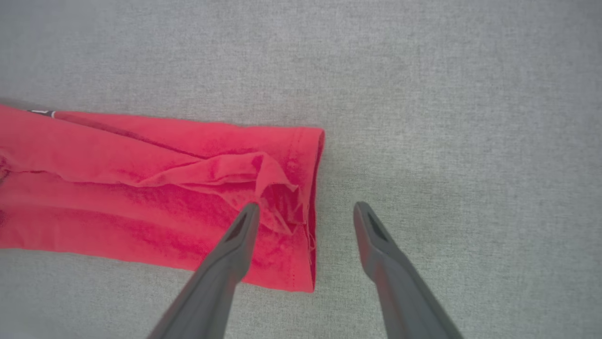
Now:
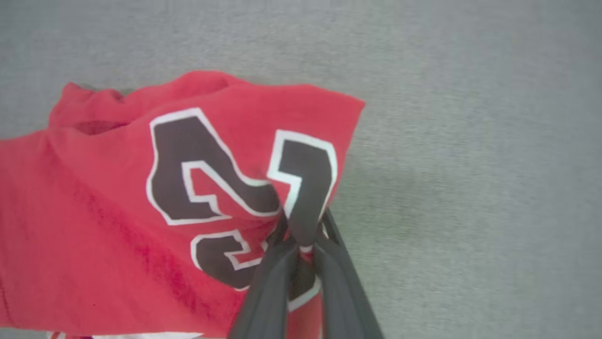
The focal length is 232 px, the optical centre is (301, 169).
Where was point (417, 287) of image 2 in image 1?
[551, 189]
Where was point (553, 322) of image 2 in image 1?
out of view
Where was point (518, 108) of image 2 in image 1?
out of view
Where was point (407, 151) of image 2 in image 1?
[528, 50]
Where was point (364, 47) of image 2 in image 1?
out of view
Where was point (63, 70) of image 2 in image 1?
out of view
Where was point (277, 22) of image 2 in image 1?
out of view
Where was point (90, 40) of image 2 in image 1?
out of view
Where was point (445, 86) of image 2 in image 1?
out of view
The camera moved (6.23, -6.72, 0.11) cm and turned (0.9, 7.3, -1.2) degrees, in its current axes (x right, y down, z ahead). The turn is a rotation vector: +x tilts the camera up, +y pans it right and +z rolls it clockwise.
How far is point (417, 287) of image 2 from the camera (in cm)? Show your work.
Match in image 1: (551, 189)
Lens distortion: too large to triangulate
Estimated depth ≈ 16.7 cm
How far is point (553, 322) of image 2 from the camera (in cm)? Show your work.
Match in image 1: out of view, so can't triangulate
Estimated depth ≈ 16.7 cm
